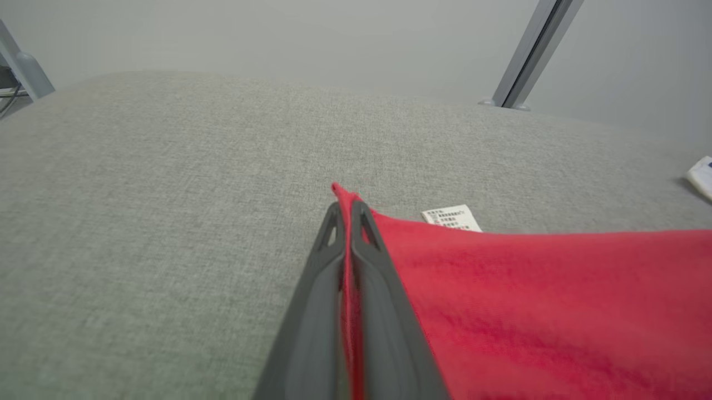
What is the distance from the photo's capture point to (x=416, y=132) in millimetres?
214

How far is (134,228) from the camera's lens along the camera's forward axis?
12.7cm

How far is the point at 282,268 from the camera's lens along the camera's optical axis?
119mm

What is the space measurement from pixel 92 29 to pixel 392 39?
574 mm

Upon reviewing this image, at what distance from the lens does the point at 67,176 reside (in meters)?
0.149

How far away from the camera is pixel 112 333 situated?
0.311 feet

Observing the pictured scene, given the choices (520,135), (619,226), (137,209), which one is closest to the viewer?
(137,209)

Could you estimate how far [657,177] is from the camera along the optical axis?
7.85 inches

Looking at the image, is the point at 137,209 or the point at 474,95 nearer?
the point at 137,209

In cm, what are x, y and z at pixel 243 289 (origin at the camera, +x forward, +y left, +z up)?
(11.1, 4.6, -4.1)

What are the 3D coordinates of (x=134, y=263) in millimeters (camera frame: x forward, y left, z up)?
(115, 96, -32)

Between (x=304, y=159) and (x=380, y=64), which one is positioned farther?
(x=380, y=64)

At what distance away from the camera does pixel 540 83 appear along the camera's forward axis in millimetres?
528

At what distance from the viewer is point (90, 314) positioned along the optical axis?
0.098 meters

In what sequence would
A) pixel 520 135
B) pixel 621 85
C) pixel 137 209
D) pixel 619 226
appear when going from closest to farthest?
pixel 137 209, pixel 619 226, pixel 520 135, pixel 621 85

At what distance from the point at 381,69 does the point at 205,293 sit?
507 mm

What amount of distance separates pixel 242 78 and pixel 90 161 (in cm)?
14.7

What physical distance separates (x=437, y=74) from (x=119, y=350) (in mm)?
565

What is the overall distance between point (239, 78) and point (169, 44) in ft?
1.271

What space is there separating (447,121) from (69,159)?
0.879ft

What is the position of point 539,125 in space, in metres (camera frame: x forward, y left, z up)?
(0.248, -0.169, 0.060)

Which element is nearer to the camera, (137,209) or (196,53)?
(137,209)

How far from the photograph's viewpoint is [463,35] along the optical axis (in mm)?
469
